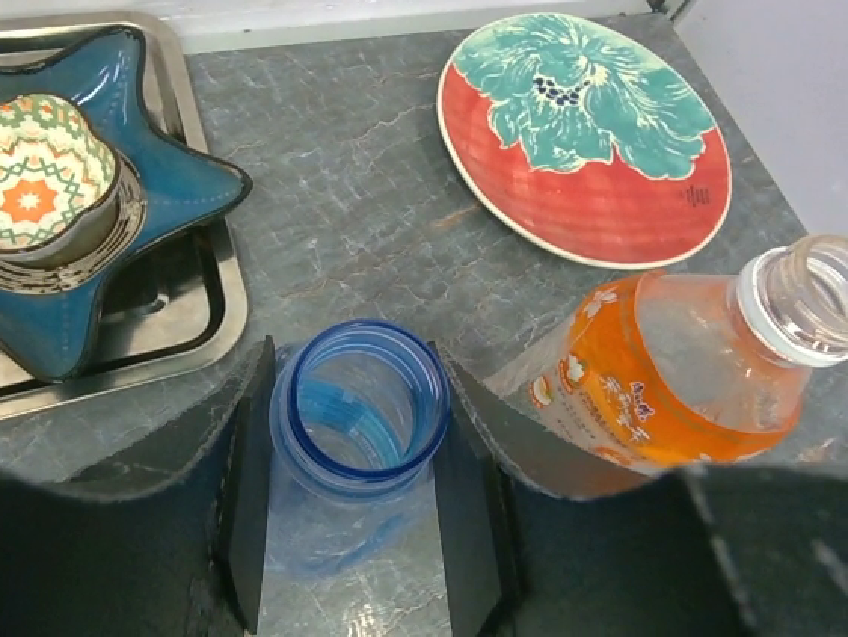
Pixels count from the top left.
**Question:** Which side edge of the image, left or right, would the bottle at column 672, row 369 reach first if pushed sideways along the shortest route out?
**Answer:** right

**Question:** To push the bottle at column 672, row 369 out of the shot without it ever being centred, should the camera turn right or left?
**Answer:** left

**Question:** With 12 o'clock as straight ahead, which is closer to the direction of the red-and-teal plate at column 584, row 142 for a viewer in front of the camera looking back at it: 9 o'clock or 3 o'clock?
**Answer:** 9 o'clock

